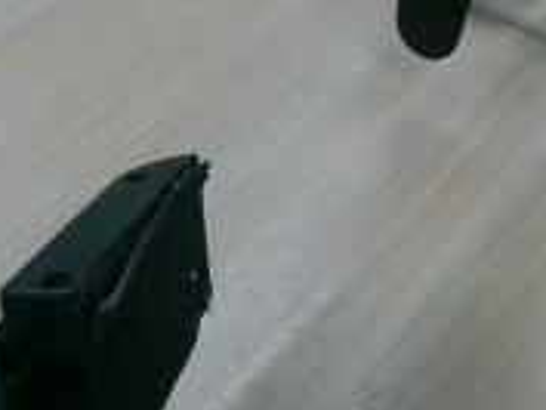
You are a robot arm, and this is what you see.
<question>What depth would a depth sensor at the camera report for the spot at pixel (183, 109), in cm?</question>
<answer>16.8</answer>
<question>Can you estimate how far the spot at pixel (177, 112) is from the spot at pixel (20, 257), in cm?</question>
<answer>4.7</answer>
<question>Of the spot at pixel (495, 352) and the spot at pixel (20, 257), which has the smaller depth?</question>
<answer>spot at pixel (495, 352)</answer>
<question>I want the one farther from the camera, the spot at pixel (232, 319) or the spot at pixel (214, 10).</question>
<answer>spot at pixel (214, 10)</answer>
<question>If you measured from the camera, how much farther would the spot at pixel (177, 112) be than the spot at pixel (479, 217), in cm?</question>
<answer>2.3</answer>
